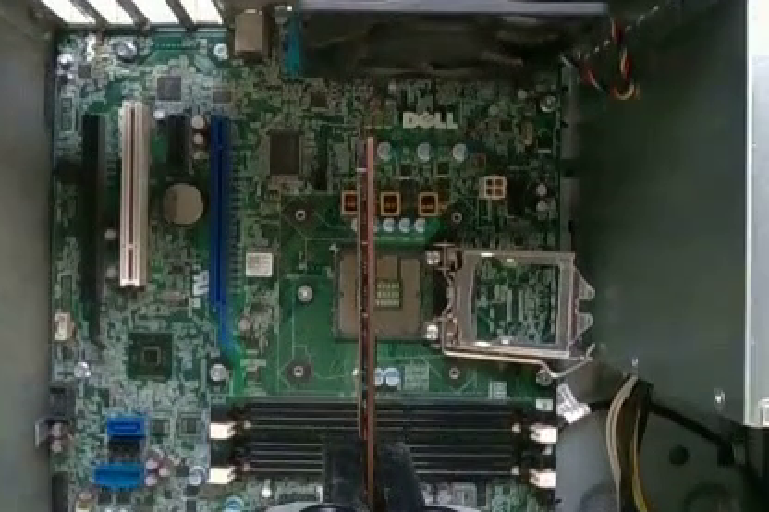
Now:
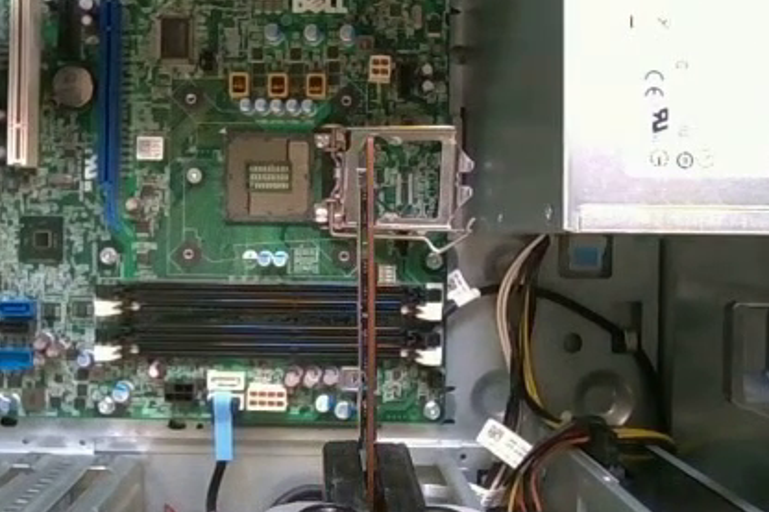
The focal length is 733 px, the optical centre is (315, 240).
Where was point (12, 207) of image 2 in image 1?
[120, 324]
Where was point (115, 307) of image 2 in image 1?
[229, 429]
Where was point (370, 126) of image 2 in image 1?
[483, 246]
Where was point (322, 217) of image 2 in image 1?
[433, 334]
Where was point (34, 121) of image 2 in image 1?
[144, 239]
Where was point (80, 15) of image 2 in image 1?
[191, 133]
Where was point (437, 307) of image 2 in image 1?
[553, 431]
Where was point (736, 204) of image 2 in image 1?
out of view
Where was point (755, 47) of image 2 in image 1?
out of view
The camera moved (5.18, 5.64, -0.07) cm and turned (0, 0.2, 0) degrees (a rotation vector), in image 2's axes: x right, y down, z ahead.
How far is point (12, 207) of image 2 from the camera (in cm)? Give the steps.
In image 1: (120, 324)
Lens distortion: small
Without the rotation = (120, 324) rotated by (0, -0.2, 0) degrees = (117, 324)
Parallax in y = 324 - 207 = 117 px
Pixels from centre = 324 - 240 = 84 px
Depth = (focal length * move down - pixels from centre * move ahead) / parallax = (733 * 5.64 - 84 * (-0.07)) / 117 = (4134.12 - (-5.88)) / 117 = 4140 / 117 = 35.4 cm
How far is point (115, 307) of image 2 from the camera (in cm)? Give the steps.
In image 1: (229, 429)
Lens distortion: small
Without the rotation = (229, 429) rotated by (0, -0.2, 0) degrees = (226, 429)
Parallax in y = 429 - 307 = 122 px
Pixels from centre = 429 - 240 = 189 px
Depth = (focal length * move down - pixels from centre * move ahead) / parallax = (733 * 5.64 - 189 * (-0.07)) / 122 = (4134.12 - (-13.23)) / 122 = 4147.35 / 122 = 34.0 cm
